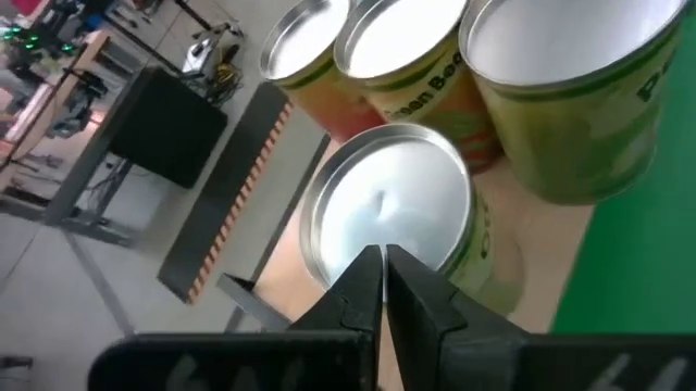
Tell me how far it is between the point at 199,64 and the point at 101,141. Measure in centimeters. 104 cm
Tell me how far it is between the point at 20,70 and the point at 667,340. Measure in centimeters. 303 cm
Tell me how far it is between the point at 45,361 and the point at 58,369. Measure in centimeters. 26 cm
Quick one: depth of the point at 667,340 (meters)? 0.04 m
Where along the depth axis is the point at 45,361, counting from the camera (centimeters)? 250 cm
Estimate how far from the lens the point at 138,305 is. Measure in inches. 84 in
